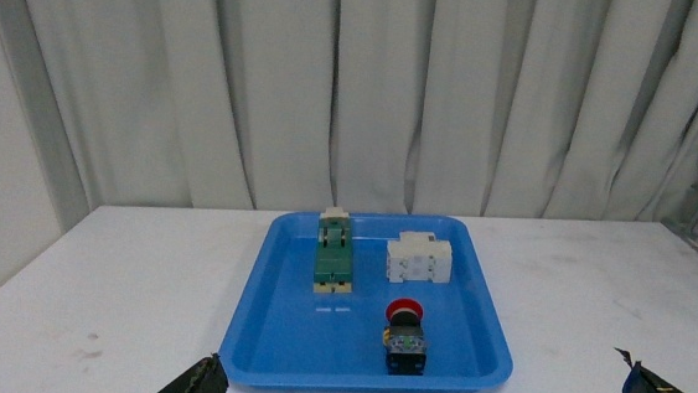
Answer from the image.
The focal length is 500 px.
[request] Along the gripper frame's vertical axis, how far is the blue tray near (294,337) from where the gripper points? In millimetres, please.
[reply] 253 mm down
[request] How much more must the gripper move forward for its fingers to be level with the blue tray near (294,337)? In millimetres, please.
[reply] 318 mm
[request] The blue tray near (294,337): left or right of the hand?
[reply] left
